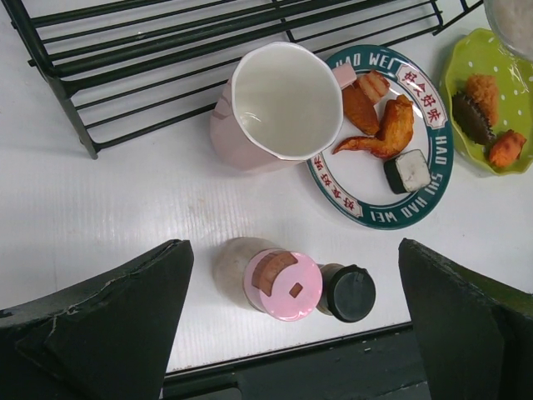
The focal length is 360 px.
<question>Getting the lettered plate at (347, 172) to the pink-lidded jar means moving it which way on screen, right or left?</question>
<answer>left</answer>
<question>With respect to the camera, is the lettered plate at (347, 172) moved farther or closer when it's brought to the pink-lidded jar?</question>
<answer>closer</answer>
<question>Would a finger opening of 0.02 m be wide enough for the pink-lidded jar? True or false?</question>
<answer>false</answer>
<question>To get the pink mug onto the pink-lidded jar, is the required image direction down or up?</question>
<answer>down</answer>
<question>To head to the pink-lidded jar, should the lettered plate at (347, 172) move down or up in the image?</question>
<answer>down</answer>
